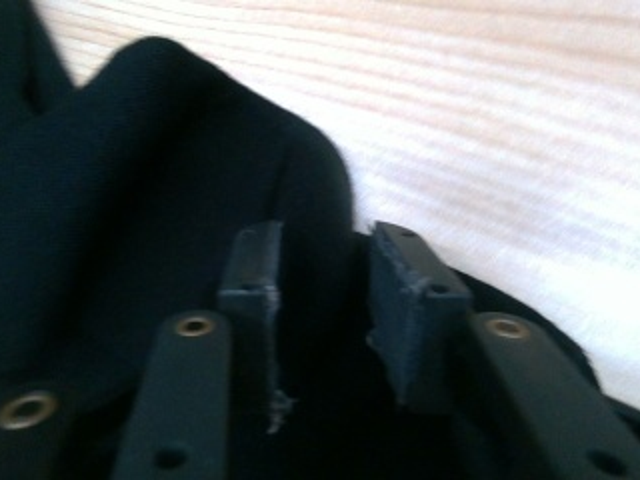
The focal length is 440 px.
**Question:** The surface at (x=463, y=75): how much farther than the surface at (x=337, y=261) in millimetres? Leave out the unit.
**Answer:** 37

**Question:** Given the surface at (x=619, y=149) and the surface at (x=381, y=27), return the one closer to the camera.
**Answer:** surface at (x=619, y=149)

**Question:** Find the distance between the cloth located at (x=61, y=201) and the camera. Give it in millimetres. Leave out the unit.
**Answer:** 106

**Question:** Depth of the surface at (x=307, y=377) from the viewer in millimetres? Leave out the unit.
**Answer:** 90

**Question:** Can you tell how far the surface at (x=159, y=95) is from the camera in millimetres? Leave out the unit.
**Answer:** 115

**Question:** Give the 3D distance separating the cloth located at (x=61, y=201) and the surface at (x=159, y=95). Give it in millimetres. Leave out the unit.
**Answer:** 38

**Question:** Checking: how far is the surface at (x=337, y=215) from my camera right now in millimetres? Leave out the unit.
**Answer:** 103

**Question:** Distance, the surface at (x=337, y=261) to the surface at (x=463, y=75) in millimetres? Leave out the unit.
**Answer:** 77

